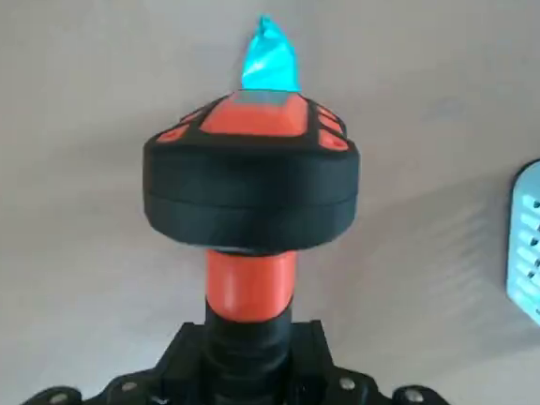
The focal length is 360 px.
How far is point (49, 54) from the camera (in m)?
0.24
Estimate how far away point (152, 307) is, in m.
0.33
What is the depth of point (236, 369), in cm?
10.7
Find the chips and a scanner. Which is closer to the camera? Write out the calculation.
Chips: at (269, 60), depth ≈ 22.5 cm
Scanner: at (251, 182), depth ≈ 7.6 cm
Comparison: 7.6 < 22.5
Answer: scanner
